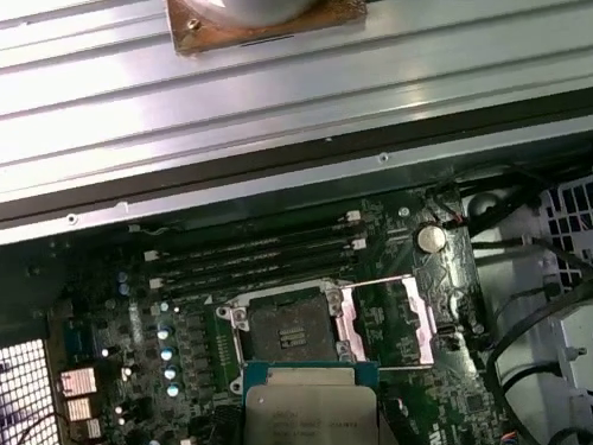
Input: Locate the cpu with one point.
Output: [308, 436]
